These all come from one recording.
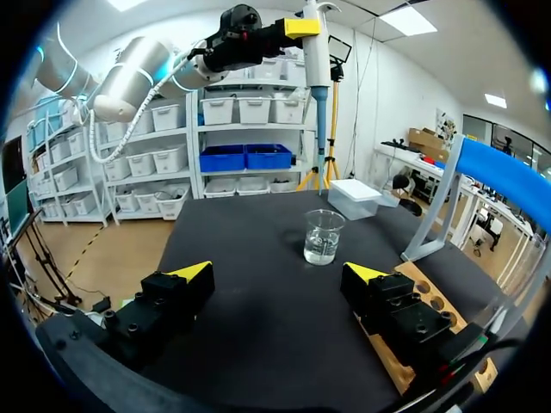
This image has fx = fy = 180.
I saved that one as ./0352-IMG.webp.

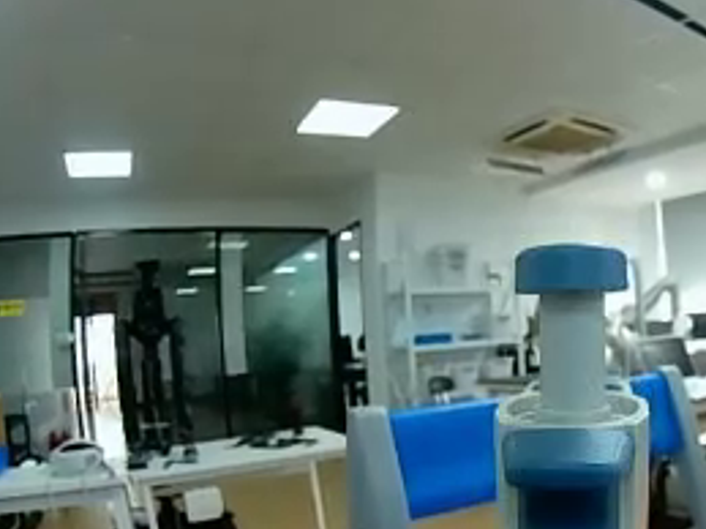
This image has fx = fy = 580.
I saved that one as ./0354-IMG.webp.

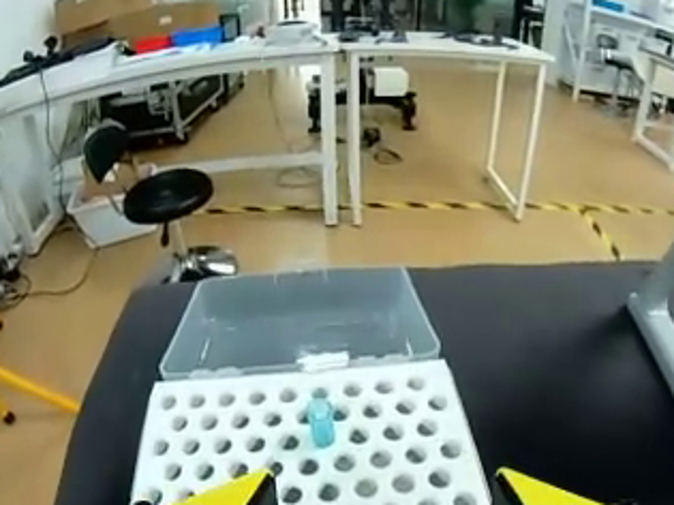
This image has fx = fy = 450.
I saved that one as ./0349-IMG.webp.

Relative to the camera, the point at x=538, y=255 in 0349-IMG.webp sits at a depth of 5.5ft.
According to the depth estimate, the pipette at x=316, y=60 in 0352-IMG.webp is 0.5ft from the camera.
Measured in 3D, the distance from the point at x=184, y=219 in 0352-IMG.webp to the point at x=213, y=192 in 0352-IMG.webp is 4.6ft.
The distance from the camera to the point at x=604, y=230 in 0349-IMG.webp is 6.0ft.
